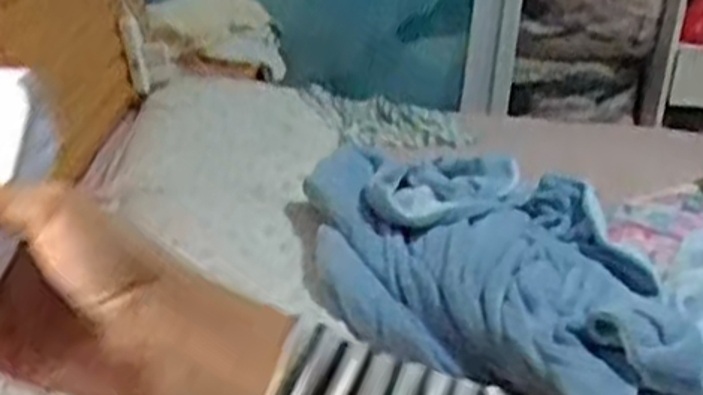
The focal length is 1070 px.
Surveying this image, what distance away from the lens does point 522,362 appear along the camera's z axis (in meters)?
1.33

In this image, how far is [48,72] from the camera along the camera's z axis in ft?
7.02

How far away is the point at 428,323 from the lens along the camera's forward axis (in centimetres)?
141.2

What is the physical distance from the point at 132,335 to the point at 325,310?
1.04 metres

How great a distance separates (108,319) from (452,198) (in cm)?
121.1

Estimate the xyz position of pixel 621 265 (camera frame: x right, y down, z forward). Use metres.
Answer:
(0.412, 0.104, 1.649)

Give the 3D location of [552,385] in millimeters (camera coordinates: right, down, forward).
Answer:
(251, 234, 1337)

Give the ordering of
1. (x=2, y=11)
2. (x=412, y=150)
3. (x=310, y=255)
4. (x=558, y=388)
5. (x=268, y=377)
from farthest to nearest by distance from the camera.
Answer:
(x=412, y=150), (x=2, y=11), (x=310, y=255), (x=558, y=388), (x=268, y=377)

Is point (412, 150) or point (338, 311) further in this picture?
point (412, 150)

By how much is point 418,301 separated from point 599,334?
0.24m

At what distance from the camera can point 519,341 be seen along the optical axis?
1.33 meters

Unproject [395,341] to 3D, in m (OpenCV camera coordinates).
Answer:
(0.058, 0.189, 1.393)

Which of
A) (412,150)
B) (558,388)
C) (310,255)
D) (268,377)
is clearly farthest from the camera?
(412,150)

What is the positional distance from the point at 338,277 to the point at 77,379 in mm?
1098

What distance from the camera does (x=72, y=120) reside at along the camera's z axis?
218.2 centimetres

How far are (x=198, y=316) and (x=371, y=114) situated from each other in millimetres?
2162

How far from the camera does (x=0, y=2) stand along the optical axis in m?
2.00

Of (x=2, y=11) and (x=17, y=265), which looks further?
(x=2, y=11)

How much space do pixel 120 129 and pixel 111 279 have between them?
196.1 cm

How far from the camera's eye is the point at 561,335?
4.421ft

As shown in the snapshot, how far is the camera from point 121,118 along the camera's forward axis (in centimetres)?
230.9

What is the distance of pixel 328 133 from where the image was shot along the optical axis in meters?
2.23

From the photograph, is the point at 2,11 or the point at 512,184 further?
the point at 2,11
